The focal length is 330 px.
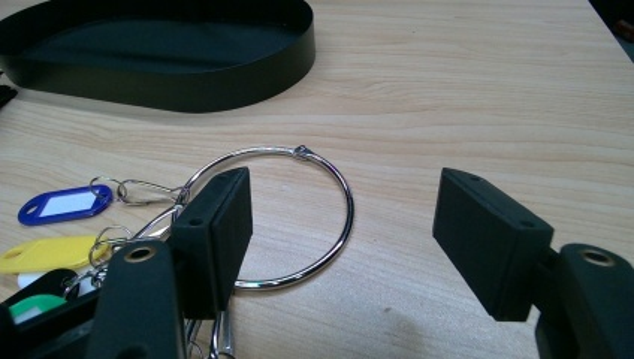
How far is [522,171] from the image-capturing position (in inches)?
6.61

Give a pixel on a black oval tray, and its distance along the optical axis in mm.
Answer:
(186, 93), 213 mm

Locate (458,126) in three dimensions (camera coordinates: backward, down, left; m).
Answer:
(-0.196, -0.032, -0.086)

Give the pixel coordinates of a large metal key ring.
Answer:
(299, 151)

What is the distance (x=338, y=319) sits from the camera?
12.2 centimetres

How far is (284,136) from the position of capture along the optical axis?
200 millimetres

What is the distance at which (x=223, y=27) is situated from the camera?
32.1 cm

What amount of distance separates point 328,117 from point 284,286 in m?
0.116

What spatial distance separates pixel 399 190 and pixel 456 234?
7.6cm

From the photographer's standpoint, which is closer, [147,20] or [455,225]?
[455,225]

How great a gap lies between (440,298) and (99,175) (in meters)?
0.190

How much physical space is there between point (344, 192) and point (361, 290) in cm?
5.3

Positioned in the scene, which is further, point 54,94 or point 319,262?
point 54,94

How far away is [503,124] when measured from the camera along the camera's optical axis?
7.66 inches

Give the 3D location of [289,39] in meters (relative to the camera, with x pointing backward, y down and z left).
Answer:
(-0.291, -0.125, 0.024)

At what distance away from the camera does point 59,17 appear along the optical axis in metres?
0.336

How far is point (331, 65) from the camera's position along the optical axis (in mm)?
258

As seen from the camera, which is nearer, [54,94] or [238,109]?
[238,109]

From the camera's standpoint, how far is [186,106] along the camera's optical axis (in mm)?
221
